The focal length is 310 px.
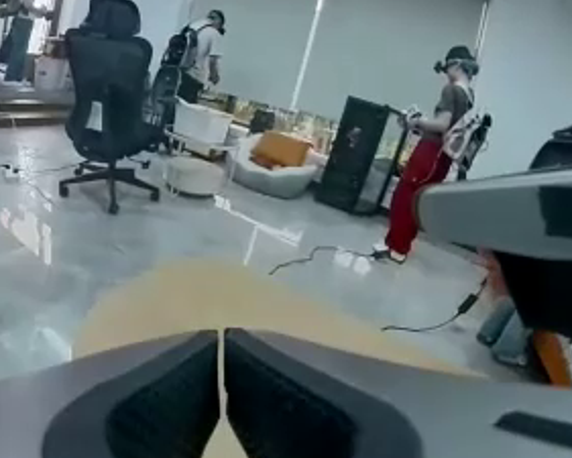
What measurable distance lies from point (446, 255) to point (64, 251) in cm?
302.1

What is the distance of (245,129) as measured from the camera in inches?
141.36

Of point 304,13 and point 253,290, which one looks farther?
point 304,13

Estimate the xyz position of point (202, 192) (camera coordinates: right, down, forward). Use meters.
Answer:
(-0.600, -0.262, 2.157)

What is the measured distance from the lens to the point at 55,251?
3.631 feet

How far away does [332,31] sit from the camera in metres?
2.991

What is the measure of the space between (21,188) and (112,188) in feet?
1.894

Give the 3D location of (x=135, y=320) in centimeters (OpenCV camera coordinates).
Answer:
(-24.3, 15.9, 46.6)

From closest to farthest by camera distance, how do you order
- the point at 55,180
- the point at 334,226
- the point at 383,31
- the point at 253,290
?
the point at 253,290
the point at 55,180
the point at 334,226
the point at 383,31

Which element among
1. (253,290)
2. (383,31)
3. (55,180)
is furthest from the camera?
(383,31)

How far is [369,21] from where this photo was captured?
9.433ft

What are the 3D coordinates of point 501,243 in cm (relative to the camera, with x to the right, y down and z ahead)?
(8.4, 0.7, 11.3)

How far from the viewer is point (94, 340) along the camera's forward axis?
1.309 feet

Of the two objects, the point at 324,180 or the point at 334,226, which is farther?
the point at 324,180

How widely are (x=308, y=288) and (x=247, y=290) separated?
3.284ft

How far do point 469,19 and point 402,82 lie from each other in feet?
3.288

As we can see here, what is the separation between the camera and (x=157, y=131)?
170.0 centimetres

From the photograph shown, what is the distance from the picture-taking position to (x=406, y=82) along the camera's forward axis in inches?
118.45

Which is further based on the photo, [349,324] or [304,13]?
[304,13]

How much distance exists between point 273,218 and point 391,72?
211.3cm

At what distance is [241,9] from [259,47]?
558 mm

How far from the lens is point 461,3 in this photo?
259.2 cm

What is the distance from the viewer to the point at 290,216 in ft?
8.060
